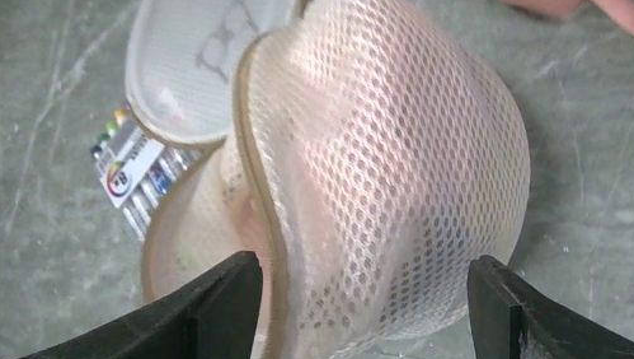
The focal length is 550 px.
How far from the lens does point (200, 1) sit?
0.388m

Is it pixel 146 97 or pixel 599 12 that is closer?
pixel 599 12

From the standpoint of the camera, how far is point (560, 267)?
10.00 inches

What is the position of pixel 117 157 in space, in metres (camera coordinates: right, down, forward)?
(-0.140, -0.015, 0.414)

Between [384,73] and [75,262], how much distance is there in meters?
0.357

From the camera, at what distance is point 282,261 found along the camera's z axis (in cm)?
17.6

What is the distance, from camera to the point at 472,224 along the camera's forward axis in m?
0.203

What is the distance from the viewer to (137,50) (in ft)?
1.355

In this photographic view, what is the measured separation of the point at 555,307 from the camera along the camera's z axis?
3.77 inches

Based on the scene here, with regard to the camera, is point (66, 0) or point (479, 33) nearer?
point (479, 33)

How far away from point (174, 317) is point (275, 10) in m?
0.286

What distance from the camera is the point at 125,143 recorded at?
41.0 centimetres

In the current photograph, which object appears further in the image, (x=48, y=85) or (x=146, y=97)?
(x=48, y=85)

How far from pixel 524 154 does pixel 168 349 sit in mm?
189

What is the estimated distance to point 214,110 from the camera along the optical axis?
365mm

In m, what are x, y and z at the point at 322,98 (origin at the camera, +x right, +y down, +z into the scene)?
(0.003, -0.030, 0.206)

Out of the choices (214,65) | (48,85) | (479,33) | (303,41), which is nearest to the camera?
(303,41)

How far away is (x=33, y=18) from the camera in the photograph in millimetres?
500

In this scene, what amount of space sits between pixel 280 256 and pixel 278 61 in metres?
0.088

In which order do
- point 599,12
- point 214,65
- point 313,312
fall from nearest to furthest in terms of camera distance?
point 313,312
point 599,12
point 214,65

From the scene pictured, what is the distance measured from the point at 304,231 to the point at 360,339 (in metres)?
0.042

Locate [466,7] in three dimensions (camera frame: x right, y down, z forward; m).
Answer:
(0.079, -0.091, 0.286)

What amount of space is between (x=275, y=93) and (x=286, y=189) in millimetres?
44
